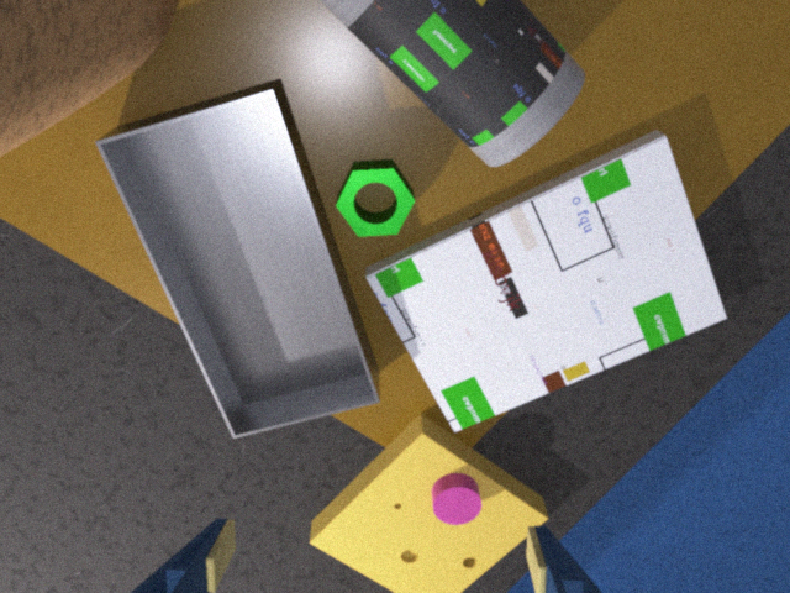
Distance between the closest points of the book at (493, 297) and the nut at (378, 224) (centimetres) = 1.8
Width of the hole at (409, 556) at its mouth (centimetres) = 1.3
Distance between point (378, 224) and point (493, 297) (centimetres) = 8.5
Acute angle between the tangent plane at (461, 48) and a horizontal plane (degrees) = 3
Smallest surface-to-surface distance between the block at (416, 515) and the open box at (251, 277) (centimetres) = 4.3
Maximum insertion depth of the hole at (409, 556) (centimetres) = 0.5
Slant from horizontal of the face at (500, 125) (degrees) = 23
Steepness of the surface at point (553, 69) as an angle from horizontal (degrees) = 41
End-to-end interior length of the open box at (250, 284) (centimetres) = 19.1
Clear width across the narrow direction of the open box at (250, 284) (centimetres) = 9.2
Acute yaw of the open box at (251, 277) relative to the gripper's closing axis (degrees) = 75
